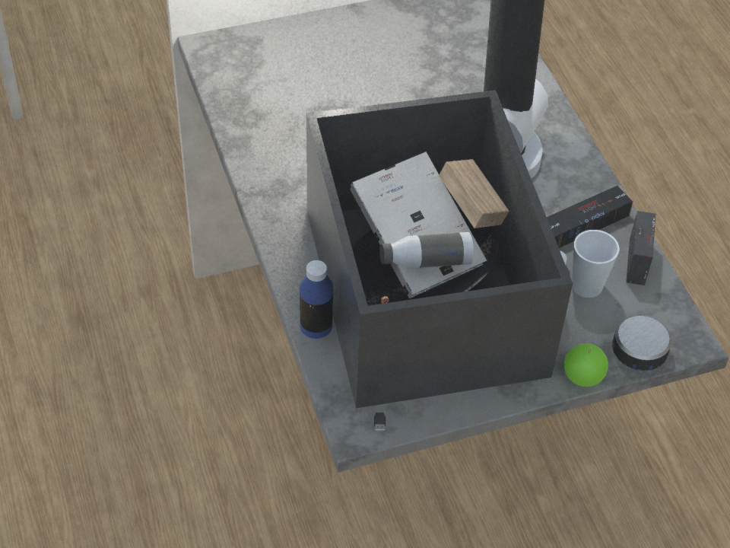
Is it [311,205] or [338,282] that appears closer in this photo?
[338,282]

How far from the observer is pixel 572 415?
113.15 inches

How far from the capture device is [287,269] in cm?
220.0

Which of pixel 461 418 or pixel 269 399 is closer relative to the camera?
pixel 461 418

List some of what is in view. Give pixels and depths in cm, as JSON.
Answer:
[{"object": "box", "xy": [589, 215], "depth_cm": 224.7}, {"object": "book", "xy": [413, 212], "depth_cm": 208.6}]

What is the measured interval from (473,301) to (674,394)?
1.158 meters

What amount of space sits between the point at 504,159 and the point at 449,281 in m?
0.206

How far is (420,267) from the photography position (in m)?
2.036

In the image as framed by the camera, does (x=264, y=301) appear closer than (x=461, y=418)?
No

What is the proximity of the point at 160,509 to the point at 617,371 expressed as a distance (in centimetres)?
103.9

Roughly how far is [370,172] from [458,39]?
0.475 m

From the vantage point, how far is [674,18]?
3.720m

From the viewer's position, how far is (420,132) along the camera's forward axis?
2181 mm

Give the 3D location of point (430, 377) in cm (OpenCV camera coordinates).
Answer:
(9.4, 15.0, 201.1)

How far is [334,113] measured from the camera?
83.31 inches

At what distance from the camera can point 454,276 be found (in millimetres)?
2088

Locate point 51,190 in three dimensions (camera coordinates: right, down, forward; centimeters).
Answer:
(-73.4, -19.5, 324.1)

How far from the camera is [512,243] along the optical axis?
2.139 m
